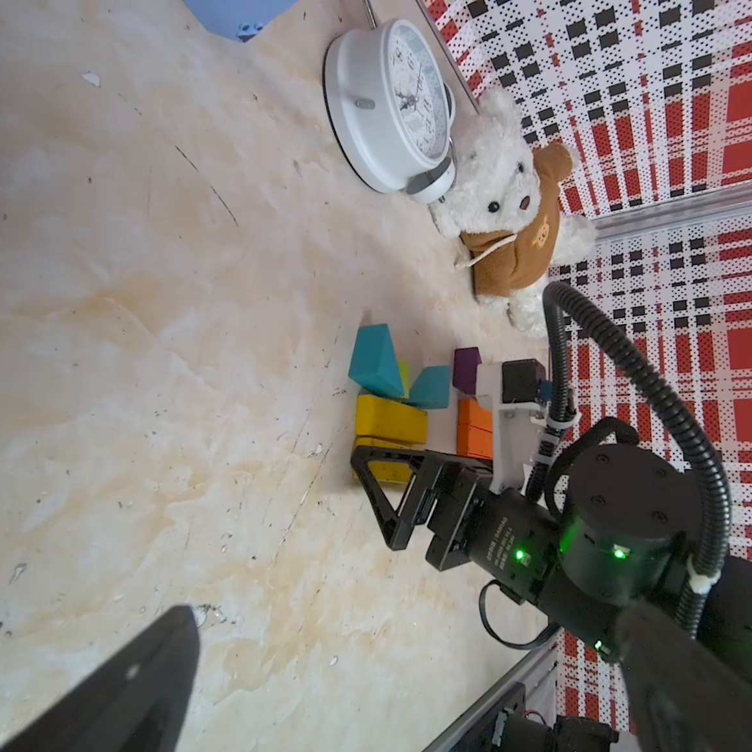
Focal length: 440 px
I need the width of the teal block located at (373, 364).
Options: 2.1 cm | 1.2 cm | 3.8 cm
3.8 cm
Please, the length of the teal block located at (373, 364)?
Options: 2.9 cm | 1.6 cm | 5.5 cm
5.5 cm
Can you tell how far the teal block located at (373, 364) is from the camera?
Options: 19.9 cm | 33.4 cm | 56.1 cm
33.4 cm
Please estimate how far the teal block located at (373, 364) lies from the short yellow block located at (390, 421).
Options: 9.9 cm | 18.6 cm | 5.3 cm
5.3 cm
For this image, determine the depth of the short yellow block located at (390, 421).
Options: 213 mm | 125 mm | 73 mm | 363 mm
363 mm
